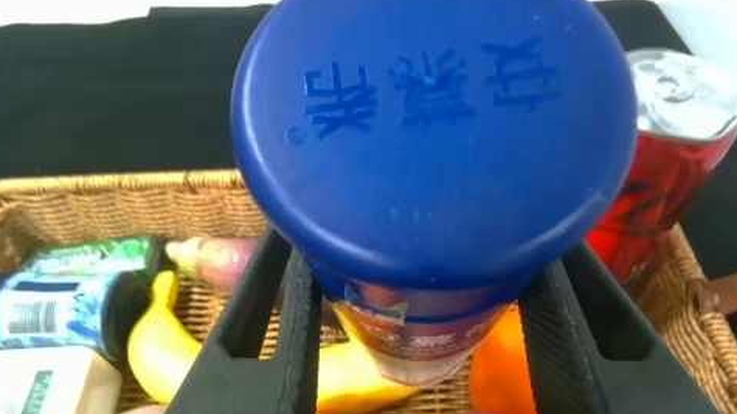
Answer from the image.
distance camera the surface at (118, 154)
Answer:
Approximately 0.413 meters.
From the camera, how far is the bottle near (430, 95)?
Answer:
Approximately 0.067 meters.
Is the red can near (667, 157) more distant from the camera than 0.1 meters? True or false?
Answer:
True.
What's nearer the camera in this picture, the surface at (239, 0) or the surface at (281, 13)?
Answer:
The surface at (281, 13).
